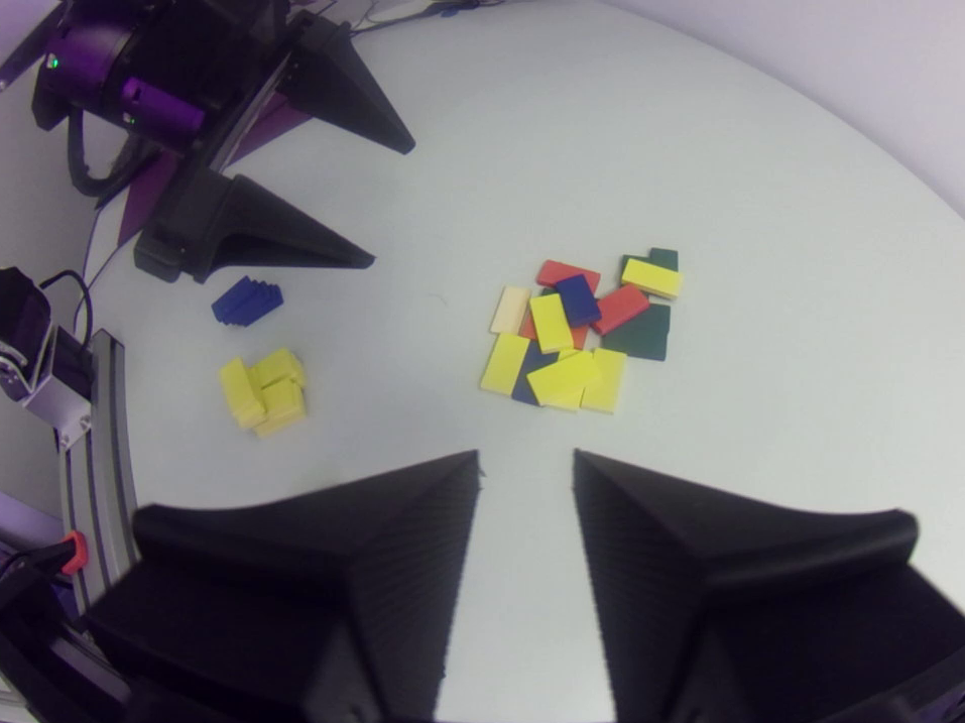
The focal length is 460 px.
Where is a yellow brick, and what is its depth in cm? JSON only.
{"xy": [658, 280], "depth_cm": 31.5}
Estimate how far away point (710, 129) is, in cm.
43.4
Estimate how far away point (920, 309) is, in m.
0.298
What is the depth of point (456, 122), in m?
0.466
